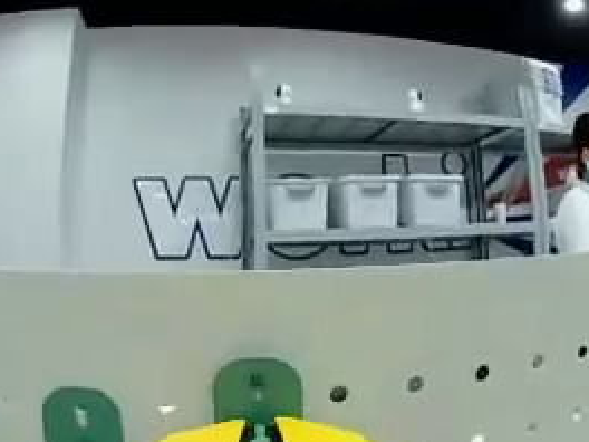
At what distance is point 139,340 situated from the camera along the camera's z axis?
12.7cm

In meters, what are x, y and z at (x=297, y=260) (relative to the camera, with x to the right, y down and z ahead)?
(0.020, 0.217, 2.625)

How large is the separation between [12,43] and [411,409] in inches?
109.80

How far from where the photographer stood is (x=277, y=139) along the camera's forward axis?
2458 millimetres

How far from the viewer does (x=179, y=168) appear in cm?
256.5

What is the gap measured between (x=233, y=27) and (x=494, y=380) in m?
2.91

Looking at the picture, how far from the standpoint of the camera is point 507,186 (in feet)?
9.52

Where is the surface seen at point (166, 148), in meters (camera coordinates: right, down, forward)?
(-0.718, -0.406, 2.561)

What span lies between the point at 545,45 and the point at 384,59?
1554 millimetres

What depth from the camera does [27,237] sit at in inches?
82.46

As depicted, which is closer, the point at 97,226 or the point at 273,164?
the point at 97,226

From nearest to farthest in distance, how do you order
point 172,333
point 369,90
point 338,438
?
point 338,438
point 172,333
point 369,90

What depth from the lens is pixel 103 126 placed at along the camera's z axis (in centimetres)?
250.1

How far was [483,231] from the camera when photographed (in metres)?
2.26

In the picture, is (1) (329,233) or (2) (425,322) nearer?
(2) (425,322)

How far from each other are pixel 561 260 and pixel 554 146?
3.05 m

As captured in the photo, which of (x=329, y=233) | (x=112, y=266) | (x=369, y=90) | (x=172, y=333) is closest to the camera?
(x=172, y=333)

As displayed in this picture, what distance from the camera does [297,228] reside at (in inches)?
82.58

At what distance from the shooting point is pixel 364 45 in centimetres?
290.0

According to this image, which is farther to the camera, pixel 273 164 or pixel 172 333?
pixel 273 164

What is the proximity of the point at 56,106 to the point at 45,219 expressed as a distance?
0.60 meters

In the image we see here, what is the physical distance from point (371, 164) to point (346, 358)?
2718mm

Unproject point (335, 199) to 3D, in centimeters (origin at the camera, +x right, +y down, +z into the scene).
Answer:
(19.2, -9.7, 218.1)
